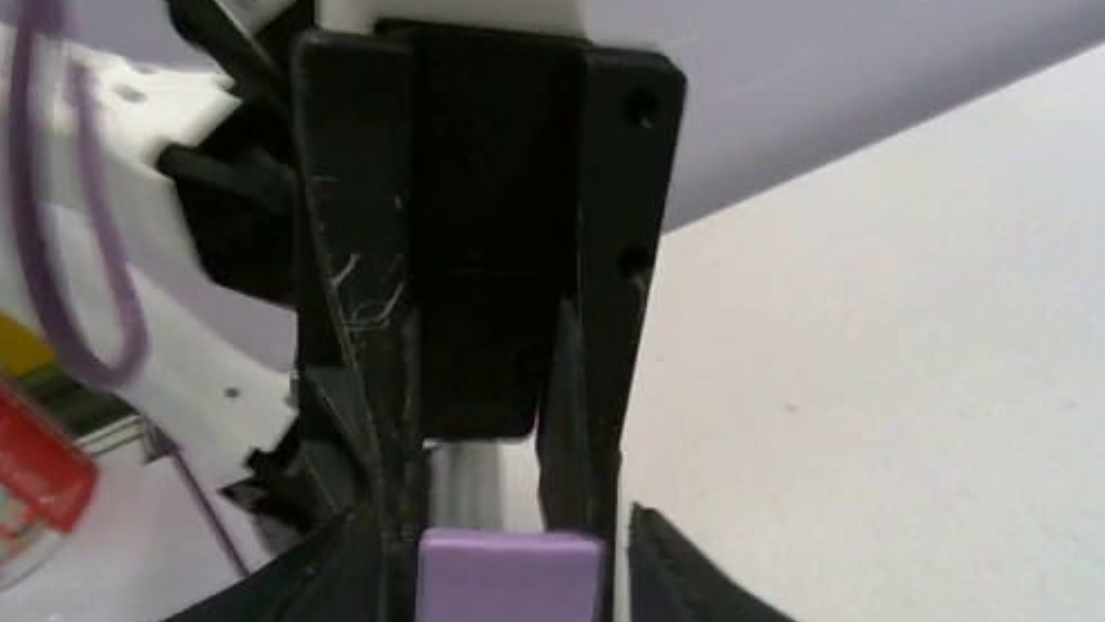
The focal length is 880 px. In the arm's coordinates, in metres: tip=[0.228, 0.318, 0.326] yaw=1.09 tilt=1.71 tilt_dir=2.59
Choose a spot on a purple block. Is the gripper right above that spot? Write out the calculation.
Purple block: pixel (506, 607)
Where the gripper would land: below the picture
Error right in the picture ~ -0.003 m
Error up in the picture ~ -0.009 m, ignoring height (the point only appears above the landing spot because of the viewpoint)
Picture right, in the arm's axes = (cos(yaw), sin(yaw)) = (cos(1.09), sin(1.09)) = (0.462, 0.887)
Picture up, in the arm's axes = (-sin(yaw), cos(yaw)) = (-0.887, 0.462)
Move = error right * picture right + error up * picture up = -0.003 * (0.462, 0.887) + (-0.009) * (-0.887, 0.462) = (0.007, -0.007) m
Target = tip + move = (0.228, 0.318) + (0.007, -0.007) = (0.235, 0.311) m
Length of the move = sqrt(0.007**2 + (-0.007)**2) = 0.010 m
Lined up (within 0.02 m)? 0.010 < 0.02, so yes
